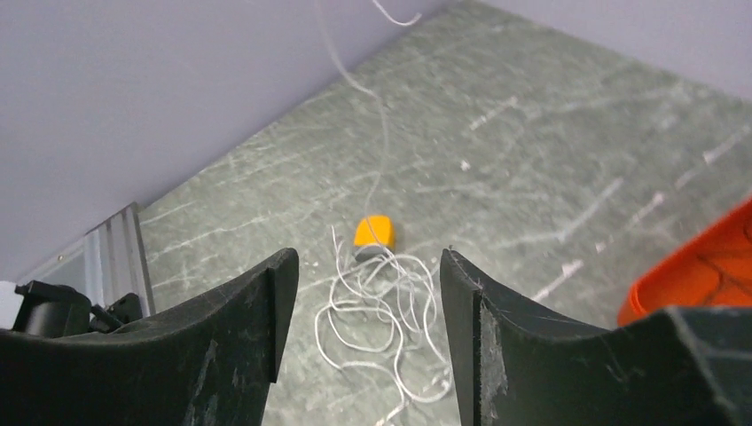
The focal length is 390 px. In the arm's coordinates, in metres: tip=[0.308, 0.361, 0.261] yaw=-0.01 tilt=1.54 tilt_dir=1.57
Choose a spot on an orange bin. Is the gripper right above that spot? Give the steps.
Orange bin: pixel (701, 277)
Where the gripper would land: (452, 402)
Offset right in the picture: about 0.226 m
Offset up in the picture: about 0.083 m
Picture right, in the arm's axes = (cos(yaw), sin(yaw)) = (cos(-0.01), sin(-0.01)) = (1.000, -0.010)
Picture up, in the arm's axes = (-sin(yaw), cos(yaw)) = (0.010, 1.000)
Move = offset right * picture right + offset up * picture up = 0.226 * (1.000, -0.010) + 0.083 * (0.010, 1.000) = (0.227, 0.081) m
New position = tip + move = (0.308, 0.361) + (0.227, 0.081) = (0.535, 0.442) m
Length of the move = sqrt(0.227^2 + 0.081^2) = 0.241 m
Lined up (within 0.02 m)? 0.241 >= 0.02, so no
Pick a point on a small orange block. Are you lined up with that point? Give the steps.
Small orange block: pixel (382, 235)
Where the gripper would land: (452, 402)
Offset right in the picture: about -0.058 m
Offset up in the picture: about 0.171 m
Picture right, in the arm's axes = (cos(yaw), sin(yaw)) = (cos(-0.01), sin(-0.01)) = (1.000, -0.010)
Picture up, in the arm's axes = (-sin(yaw), cos(yaw)) = (0.010, 1.000)
Move = offset right * picture right + offset up * picture up = -0.058 * (1.000, -0.010) + 0.171 * (0.010, 1.000) = (-0.056, 0.172) m
New position = tip + move = (0.308, 0.361) + (-0.056, 0.172) = (0.252, 0.533) m
Length of the move = sqrt((-0.056)^2 + 0.172^2) = 0.181 m
Lined up (within 0.02 m)? 0.181 >= 0.02, so no
